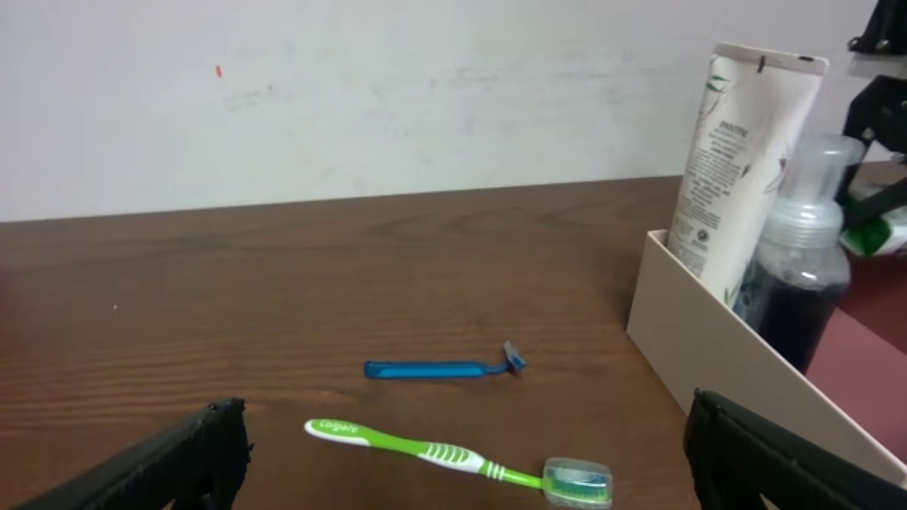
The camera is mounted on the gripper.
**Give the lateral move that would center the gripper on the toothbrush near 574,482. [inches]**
right: 2.5

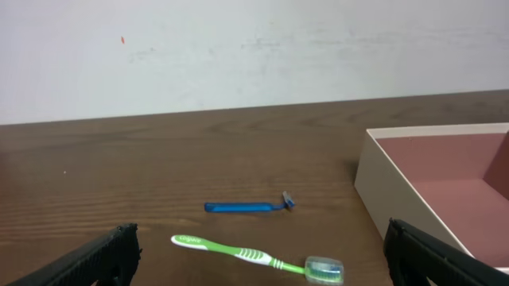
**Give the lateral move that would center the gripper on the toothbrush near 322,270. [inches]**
right: 2.5

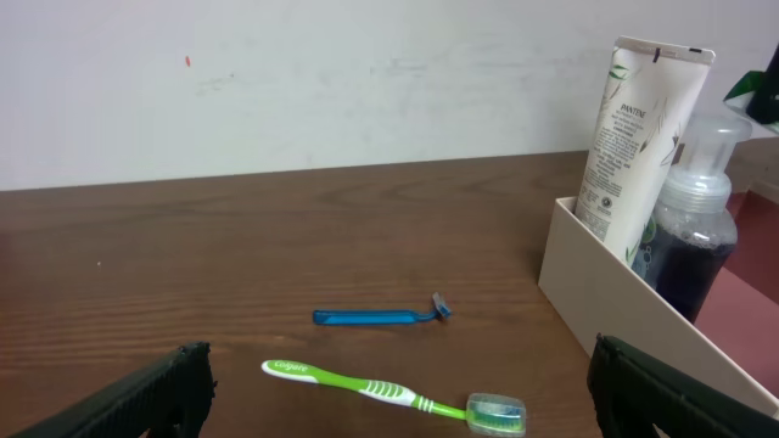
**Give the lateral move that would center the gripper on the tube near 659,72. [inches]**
right: 6.3

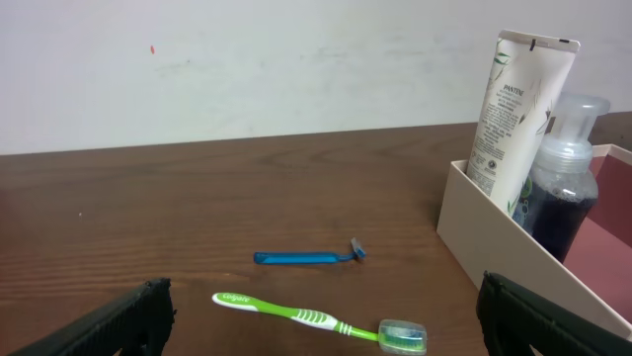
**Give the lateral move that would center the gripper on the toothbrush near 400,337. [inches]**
right: 2.5

